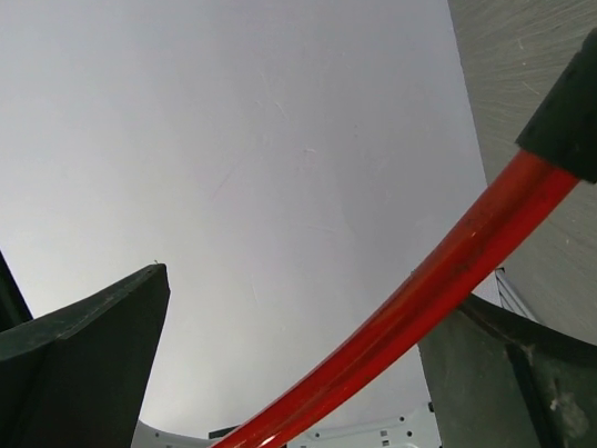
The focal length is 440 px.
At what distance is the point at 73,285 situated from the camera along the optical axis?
0.872 meters

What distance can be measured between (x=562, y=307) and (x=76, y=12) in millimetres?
835

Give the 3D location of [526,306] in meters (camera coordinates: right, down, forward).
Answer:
(0.320, 0.115, 0.610)

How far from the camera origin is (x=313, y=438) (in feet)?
1.745

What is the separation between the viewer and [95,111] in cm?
76.8

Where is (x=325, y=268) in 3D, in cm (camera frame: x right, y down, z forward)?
(4.9, 8.1, 79.7)

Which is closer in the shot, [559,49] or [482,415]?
[482,415]

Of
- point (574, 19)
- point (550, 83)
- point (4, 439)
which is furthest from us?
point (550, 83)

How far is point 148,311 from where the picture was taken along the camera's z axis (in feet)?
0.426

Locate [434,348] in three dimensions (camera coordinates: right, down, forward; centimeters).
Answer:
(3.9, 3.5, 12.4)

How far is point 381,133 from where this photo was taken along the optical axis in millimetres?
722

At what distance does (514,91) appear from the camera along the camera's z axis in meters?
0.437

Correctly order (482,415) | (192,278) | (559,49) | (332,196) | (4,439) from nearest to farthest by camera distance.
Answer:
(4,439) < (482,415) < (559,49) < (332,196) < (192,278)

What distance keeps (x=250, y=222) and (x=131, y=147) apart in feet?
0.829

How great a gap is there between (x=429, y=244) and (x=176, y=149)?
0.475 m

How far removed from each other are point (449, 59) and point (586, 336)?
0.451 meters

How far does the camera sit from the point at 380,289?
0.796 metres

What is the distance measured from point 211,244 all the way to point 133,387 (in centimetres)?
70.3

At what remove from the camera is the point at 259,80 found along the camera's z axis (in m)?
0.722

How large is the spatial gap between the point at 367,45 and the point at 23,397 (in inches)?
27.91

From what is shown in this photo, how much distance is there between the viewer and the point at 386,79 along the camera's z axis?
2.291 feet

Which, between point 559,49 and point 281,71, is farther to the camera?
point 281,71

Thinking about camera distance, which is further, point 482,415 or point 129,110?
point 129,110
